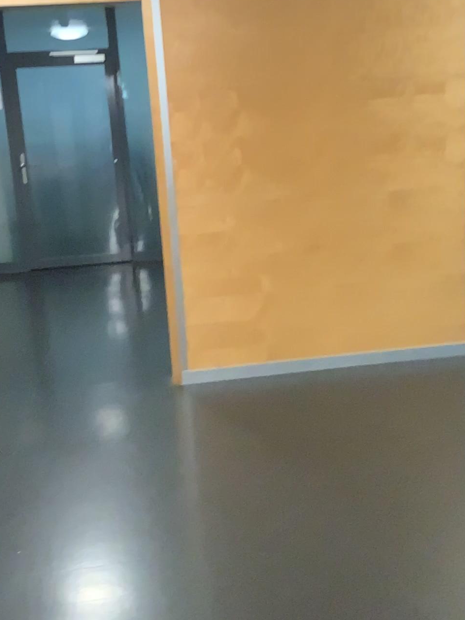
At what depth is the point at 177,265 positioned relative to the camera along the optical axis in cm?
407

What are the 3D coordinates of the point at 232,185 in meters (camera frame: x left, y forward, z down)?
(0.00, 4.00, -0.65)

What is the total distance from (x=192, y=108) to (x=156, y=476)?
1830 millimetres

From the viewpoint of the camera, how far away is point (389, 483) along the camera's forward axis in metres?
3.02

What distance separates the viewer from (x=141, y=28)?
12.4 ft

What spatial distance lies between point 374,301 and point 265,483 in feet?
5.02

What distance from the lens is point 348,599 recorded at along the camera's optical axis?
7.70ft

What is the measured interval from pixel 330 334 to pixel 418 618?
2178 millimetres

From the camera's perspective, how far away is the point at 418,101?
4.02 m

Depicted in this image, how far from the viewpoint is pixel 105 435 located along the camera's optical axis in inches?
141

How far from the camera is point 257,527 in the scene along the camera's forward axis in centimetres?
277

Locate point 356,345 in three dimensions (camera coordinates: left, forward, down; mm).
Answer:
(-693, 4323, 195)

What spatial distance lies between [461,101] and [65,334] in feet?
9.12

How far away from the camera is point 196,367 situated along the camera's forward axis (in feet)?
14.0

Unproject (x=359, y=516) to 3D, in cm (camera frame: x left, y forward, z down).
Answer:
(-45, 280, 73)

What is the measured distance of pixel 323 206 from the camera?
4098 mm

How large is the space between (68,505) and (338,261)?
1.96 metres

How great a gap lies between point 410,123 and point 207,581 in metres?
2.63
